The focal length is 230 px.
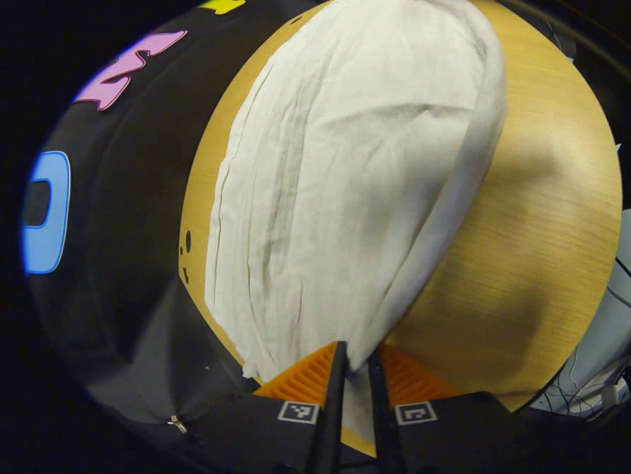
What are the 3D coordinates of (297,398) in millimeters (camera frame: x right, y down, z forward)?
(-13, 82, 78)

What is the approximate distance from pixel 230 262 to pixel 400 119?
261 millimetres

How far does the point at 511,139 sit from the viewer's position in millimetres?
78

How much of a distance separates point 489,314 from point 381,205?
9.9 cm

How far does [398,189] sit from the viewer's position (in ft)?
0.414

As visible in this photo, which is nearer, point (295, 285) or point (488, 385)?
point (488, 385)

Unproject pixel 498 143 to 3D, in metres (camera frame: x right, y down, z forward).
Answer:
(0.097, -0.062, 0.085)

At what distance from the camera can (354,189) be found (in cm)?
14.9

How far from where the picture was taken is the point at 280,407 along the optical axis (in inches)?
2.59

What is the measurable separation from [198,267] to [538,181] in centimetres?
51.9

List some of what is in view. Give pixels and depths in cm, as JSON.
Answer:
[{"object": "wooden table", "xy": [531, 233], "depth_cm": 7.4}, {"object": "trousers", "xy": [333, 177], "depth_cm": 16.4}]

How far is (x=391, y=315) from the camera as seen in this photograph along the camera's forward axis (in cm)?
12.2

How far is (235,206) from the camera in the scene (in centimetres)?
27.4

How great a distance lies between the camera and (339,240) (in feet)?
0.517

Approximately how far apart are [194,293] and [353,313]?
46.1 centimetres

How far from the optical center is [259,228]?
22.0 centimetres

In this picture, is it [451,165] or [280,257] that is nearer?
[451,165]

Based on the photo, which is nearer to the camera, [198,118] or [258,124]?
[258,124]
